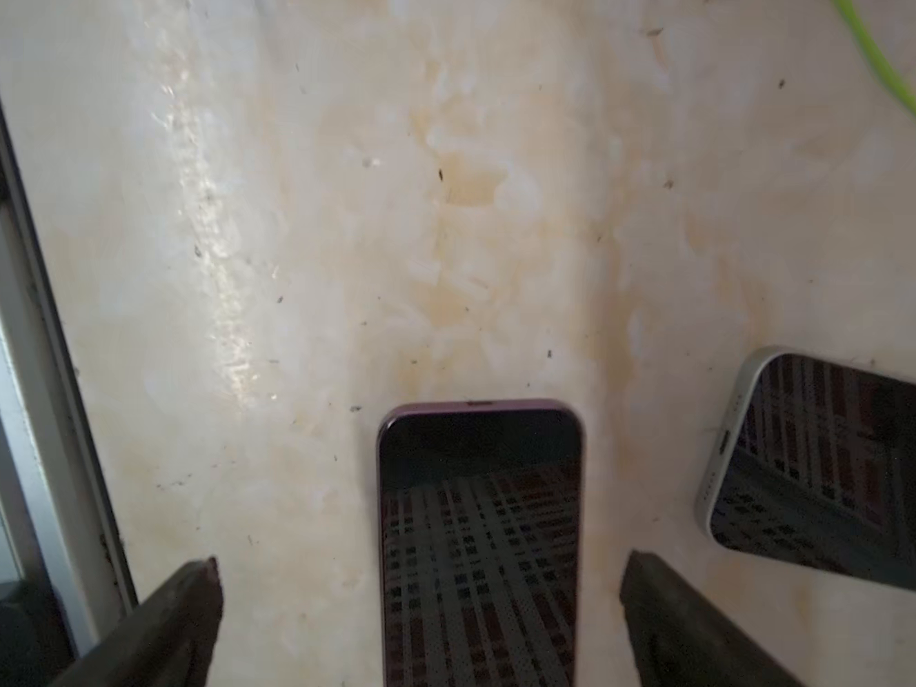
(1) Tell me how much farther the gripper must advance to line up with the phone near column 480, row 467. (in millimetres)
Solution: Along the gripper's pointing direction, the phone near column 480, row 467 lies ahead of the fingertips by 67 millimetres.
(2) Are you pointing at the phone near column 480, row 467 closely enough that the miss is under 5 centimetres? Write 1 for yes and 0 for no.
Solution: 1
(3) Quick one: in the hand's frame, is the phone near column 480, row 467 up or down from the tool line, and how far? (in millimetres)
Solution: The up/down move of the end effector in its own frame that lines it up with the phone near column 480, row 467 is 26 millimetres down.
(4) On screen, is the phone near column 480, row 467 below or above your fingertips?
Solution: The phone near column 480, row 467 appears above the fingertips in the picture.
